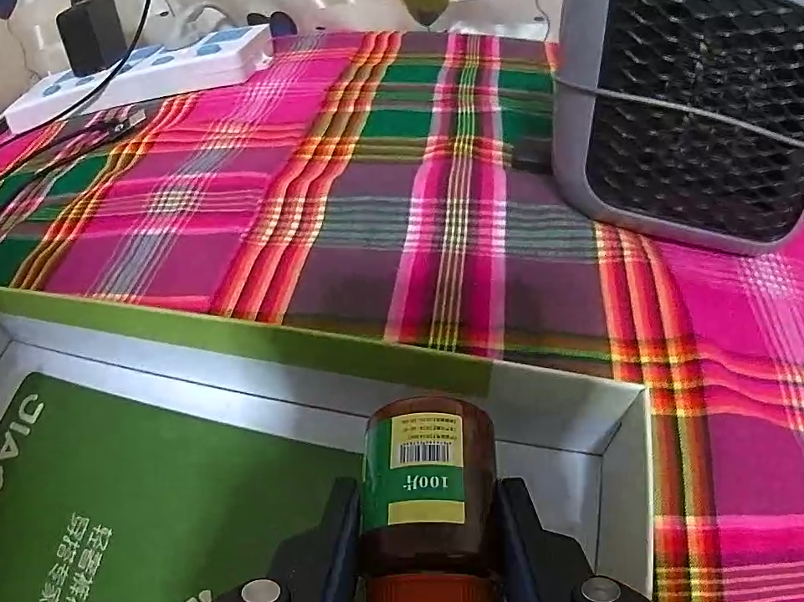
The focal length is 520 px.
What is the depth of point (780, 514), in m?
0.125
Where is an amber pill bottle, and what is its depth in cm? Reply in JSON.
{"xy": [429, 548], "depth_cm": 9.3}
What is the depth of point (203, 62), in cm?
29.5
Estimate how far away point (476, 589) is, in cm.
9.2
